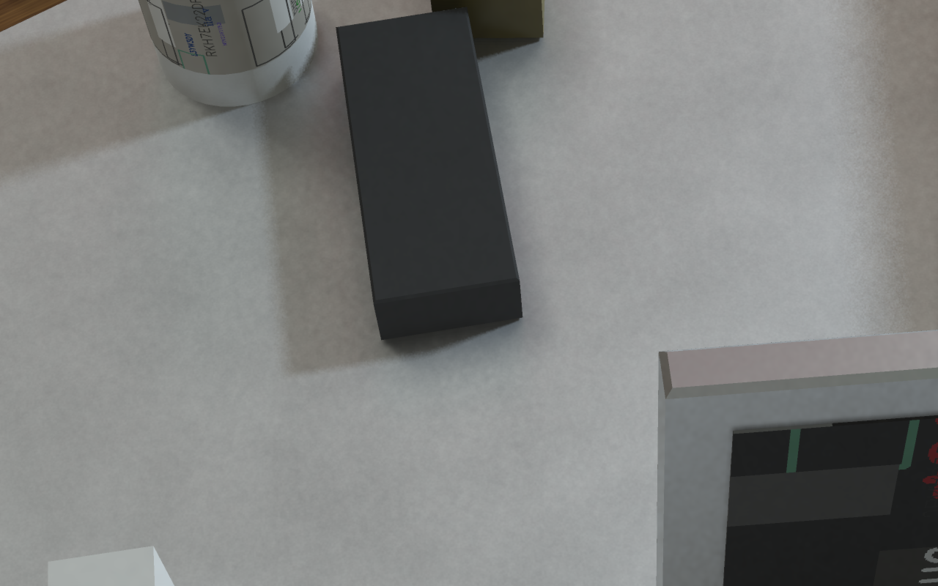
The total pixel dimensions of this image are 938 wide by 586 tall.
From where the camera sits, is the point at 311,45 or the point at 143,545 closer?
the point at 143,545

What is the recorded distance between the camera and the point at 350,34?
51.2 cm

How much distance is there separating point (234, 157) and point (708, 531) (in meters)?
0.295

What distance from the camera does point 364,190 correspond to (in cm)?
48.1

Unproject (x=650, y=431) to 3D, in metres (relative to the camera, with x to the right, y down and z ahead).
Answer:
(0.047, 0.036, 0.457)

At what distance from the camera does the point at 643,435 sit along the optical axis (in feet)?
1.498

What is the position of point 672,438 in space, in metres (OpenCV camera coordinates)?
(0.027, 0.019, 0.232)

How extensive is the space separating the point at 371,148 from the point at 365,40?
4.0 cm

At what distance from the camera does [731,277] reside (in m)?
0.481

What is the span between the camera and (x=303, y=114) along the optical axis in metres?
0.523

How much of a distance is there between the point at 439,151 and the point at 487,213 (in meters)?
0.026

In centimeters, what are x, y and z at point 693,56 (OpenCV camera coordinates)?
(6.7, -7.1, 52.4)

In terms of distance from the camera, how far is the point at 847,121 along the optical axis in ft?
1.665

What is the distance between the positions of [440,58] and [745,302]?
4.45 inches

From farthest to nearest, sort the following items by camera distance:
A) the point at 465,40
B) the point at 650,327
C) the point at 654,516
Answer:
the point at 465,40, the point at 650,327, the point at 654,516

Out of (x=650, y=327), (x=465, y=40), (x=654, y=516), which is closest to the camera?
(x=654, y=516)

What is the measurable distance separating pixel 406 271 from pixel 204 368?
0.205 ft

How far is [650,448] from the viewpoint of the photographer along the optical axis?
17.89 inches

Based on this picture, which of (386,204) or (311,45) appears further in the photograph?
(311,45)

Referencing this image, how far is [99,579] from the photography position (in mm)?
417

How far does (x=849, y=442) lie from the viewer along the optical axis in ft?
0.767

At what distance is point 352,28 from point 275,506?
0.482ft

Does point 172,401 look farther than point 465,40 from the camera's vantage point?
No
